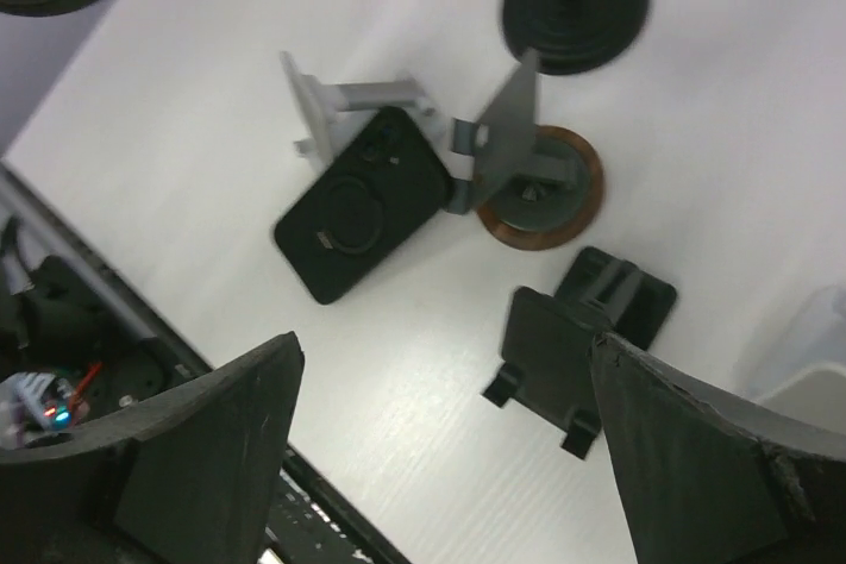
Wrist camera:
Give the straight-line distance between the black phone and the tool tip. Give it in cm. Digits only.
22
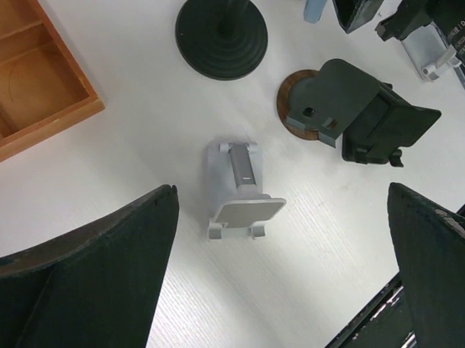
Give the straight-line distance between the wooden tray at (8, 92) and the tool tip. Give it in cm. Digits only.
36
